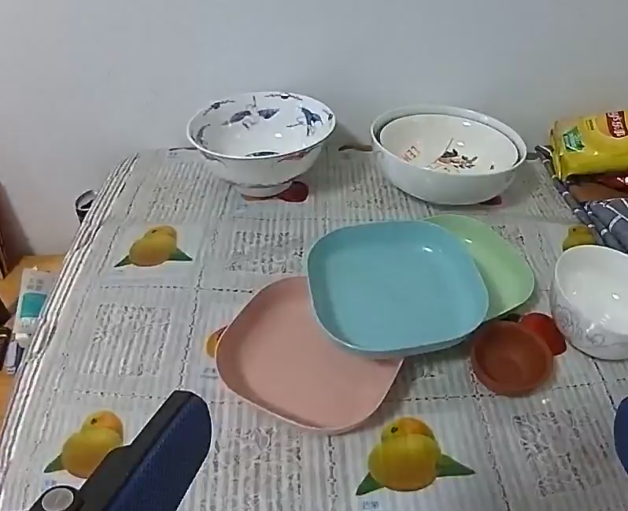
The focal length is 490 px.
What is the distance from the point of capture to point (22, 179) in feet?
2.347

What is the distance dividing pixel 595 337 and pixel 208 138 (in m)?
0.493

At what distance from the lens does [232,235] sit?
1.742 feet

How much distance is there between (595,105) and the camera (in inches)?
25.08

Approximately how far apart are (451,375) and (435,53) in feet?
1.439

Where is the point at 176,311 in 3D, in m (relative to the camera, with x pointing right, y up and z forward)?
(-0.132, -0.052, 0.448)

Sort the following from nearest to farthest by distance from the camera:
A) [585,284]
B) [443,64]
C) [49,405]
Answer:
1. [49,405]
2. [585,284]
3. [443,64]

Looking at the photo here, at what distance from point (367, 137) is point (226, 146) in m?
0.206

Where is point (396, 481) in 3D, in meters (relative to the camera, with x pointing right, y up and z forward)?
(0.053, -0.162, 0.317)

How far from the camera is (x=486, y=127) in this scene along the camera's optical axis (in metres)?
0.617

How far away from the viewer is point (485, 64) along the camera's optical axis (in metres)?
0.611

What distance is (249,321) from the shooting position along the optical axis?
41.7 cm

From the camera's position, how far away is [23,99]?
0.631 metres

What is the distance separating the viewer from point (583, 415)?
344 mm

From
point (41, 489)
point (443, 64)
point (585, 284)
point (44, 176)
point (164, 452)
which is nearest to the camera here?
point (164, 452)

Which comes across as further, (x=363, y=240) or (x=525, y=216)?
(x=525, y=216)

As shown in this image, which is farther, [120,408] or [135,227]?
[135,227]

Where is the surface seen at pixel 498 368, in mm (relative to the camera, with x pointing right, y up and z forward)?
(153, -96, 380)

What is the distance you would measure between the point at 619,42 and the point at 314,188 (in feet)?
1.652

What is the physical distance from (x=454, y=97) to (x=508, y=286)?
0.319 m

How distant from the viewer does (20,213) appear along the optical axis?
0.760 m

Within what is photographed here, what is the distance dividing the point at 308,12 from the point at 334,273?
0.361 m

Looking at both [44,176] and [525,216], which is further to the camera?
[44,176]
